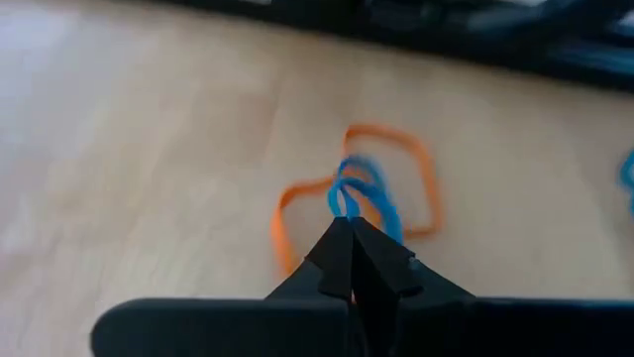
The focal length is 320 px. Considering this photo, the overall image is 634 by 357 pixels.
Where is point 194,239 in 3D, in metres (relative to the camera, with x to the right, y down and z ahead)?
(-0.055, 0.025, 0.140)

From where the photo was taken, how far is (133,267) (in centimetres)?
13.1

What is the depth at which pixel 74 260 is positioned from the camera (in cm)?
13.0

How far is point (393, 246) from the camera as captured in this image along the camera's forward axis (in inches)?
3.24

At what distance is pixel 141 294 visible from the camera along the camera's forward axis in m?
0.126

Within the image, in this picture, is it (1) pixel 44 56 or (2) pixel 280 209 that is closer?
(2) pixel 280 209

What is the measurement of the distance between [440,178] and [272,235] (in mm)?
95

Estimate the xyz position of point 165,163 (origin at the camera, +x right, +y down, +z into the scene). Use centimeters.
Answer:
(-7.7, -0.9, 15.9)

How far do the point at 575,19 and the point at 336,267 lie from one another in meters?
0.237

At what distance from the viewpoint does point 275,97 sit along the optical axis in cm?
19.2

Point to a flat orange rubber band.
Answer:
(397,158)

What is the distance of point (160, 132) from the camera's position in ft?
0.554

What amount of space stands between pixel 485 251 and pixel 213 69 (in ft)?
0.604

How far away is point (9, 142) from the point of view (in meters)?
0.155

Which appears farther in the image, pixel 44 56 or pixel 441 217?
pixel 44 56

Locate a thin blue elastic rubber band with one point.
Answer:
[359, 188]

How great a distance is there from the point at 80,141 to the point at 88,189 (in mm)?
31

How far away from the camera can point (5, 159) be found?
15.0cm

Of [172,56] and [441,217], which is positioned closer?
[441,217]
